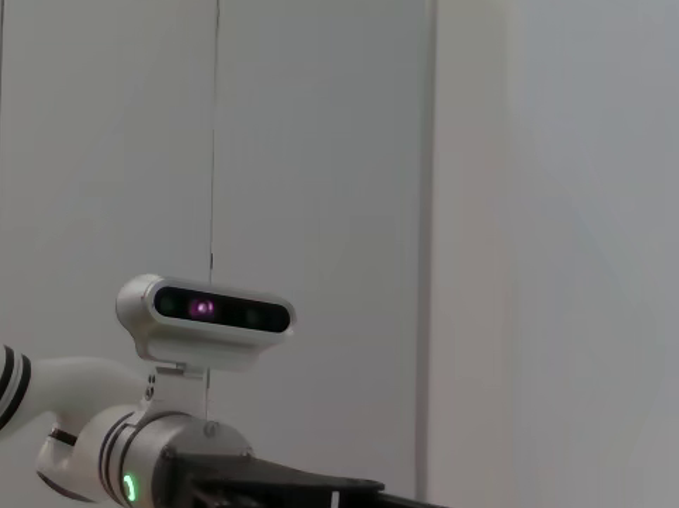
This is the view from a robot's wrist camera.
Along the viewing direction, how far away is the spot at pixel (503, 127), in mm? approx. 1180 mm
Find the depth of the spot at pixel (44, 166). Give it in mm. approx. 1486 mm
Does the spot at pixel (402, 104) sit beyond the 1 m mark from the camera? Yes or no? yes
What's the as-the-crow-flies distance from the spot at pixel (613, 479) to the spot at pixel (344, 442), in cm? approx. 71.7 cm
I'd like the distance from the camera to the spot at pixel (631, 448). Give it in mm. approx. 800 mm
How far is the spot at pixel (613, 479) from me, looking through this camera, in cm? approx. 83.3 cm
